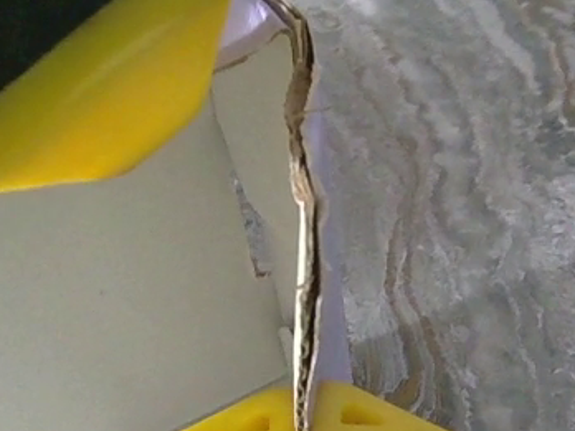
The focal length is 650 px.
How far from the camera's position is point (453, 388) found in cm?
20.3

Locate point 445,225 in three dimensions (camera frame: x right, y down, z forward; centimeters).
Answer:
(5.8, 0.3, 23.7)

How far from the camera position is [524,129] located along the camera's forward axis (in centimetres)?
26.3

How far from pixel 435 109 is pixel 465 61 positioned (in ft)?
0.113

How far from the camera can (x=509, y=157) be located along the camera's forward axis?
255 mm

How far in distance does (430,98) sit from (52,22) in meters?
0.242

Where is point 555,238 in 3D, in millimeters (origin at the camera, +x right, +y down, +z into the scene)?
(97, 8, 232)

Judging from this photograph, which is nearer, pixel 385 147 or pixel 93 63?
pixel 93 63

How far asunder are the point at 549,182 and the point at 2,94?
0.232m

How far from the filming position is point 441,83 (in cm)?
28.0

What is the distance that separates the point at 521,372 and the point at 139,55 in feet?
0.605

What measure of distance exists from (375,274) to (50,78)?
0.185m

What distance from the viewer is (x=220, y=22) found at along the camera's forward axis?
0.061 m

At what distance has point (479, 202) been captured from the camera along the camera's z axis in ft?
0.796

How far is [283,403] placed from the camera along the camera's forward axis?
0.284 feet

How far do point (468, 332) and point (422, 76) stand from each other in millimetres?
122

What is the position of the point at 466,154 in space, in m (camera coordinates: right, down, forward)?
(0.072, -0.025, 0.256)

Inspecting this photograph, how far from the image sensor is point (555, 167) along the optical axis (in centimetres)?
25.1

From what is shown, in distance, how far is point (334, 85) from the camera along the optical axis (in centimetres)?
28.2
